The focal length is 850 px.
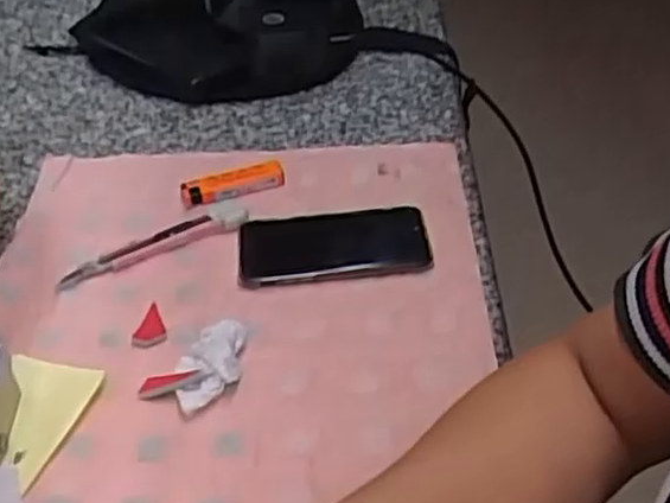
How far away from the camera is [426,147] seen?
71.8cm

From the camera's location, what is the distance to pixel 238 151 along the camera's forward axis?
28.47 inches

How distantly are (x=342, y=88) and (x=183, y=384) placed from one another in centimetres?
38.1

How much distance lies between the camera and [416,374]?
1.743 ft

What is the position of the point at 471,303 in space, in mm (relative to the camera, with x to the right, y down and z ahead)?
(94, 35, 578)

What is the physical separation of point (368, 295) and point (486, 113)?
0.39 meters

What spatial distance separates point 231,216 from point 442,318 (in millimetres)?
183

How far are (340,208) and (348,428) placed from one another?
20.7 centimetres

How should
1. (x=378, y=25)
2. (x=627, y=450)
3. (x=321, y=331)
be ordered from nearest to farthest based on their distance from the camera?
(x=627, y=450), (x=321, y=331), (x=378, y=25)

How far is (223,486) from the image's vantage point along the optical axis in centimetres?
47.5

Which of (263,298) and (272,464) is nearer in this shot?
(272,464)

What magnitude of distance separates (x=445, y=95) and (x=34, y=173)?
1.214 feet

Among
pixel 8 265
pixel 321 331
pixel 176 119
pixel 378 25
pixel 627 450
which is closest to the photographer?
pixel 627 450

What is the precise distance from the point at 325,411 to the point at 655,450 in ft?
0.62

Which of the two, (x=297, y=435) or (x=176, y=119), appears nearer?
(x=297, y=435)

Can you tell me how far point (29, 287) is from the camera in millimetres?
611

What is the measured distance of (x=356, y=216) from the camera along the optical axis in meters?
0.64

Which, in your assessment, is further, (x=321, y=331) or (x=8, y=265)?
(x=8, y=265)

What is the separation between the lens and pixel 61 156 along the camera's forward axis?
73.0 centimetres

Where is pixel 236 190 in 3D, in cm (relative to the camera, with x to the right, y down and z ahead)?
(-7.8, -4.8, 67.3)

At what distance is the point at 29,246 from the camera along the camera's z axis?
63.9cm

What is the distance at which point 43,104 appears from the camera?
80.5cm

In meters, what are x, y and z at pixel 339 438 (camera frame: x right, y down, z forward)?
(0.003, 0.109, 0.496)
